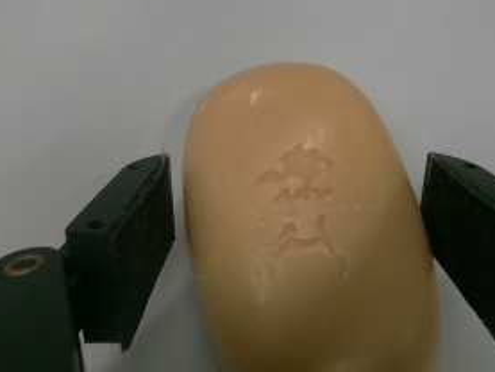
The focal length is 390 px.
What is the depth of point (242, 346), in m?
0.074
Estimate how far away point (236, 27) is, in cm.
13.9
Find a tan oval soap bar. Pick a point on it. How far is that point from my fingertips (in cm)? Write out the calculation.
Where the fingertips would meet: pixel (290, 183), depth ≈ 11.4 cm
Tan oval soap bar: pixel (311, 254), depth ≈ 7.6 cm
Ahead = object depth - fingertip depth = 7.6 - 11.4 = -3.8 cm
Right of the fingertips ≈ 0.1 cm
Down from the fingertips ≈ 1.2 cm
Straight-line distance = √(ahead² + right² + down²) = √((-3.8)² + 0.1² + 1.2²) = 4.0 cm
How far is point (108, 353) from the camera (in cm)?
9.5
